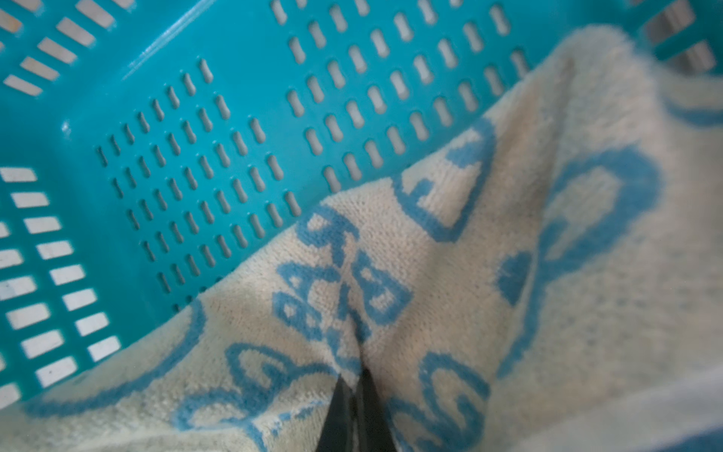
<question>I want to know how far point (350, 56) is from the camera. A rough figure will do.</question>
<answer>about 9 cm</answer>
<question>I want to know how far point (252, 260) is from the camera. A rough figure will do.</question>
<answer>about 10 cm</answer>
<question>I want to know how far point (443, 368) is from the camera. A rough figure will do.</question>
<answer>about 8 cm</answer>
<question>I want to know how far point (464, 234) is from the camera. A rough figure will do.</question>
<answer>about 8 cm</answer>
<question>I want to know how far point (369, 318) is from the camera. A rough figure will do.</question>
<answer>about 9 cm</answer>
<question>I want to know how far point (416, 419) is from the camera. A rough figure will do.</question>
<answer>about 8 cm</answer>
